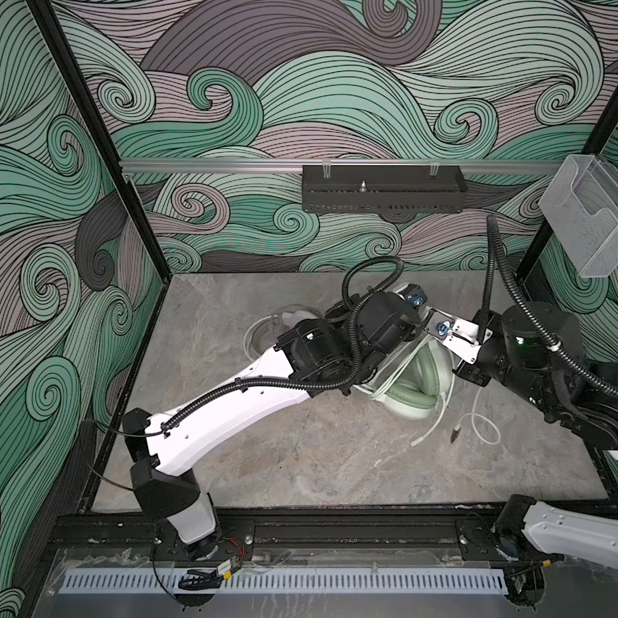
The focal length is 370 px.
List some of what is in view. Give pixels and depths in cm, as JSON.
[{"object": "black base mounting rail", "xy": [251, 537], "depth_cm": 74.5}, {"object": "white slotted cable duct", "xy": [470, 578], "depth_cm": 71.2}]
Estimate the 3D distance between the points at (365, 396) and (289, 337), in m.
0.271
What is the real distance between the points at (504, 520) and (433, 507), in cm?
18.9
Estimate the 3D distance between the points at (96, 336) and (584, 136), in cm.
131.7
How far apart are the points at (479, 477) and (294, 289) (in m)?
0.737
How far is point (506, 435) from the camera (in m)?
0.902
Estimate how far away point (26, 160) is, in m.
0.705
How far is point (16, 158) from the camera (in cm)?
68.4
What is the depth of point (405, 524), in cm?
78.5
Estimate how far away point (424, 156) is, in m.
0.985
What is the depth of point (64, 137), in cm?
81.0
